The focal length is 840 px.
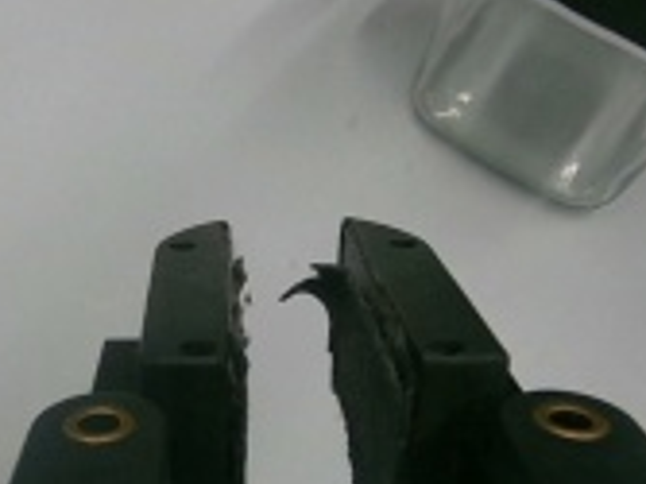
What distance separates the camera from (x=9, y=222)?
8.97 inches

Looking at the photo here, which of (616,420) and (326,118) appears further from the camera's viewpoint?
(326,118)

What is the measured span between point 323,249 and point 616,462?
175 mm

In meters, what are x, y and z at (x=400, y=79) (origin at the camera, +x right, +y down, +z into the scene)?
(0.024, -0.052, 0.279)

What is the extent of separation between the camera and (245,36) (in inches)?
10.89

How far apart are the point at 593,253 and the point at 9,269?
16.9cm

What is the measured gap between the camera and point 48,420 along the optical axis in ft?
0.24

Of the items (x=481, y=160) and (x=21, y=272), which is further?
(x=481, y=160)

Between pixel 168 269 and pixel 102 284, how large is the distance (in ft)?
0.43

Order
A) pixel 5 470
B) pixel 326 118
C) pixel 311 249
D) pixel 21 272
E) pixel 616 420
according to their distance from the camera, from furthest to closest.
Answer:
pixel 326 118 → pixel 311 249 → pixel 21 272 → pixel 5 470 → pixel 616 420

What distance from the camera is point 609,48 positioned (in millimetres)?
218

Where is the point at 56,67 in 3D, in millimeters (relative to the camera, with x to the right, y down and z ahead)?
(-83, -54, 257)

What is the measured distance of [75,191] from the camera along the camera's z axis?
23.7cm

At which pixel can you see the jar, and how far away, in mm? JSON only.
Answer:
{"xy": [566, 83], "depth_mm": 232}

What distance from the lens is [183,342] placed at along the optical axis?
0.08 meters

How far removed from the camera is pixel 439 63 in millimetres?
255

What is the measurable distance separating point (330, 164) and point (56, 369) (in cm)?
10.2

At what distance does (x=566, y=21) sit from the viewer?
220 mm
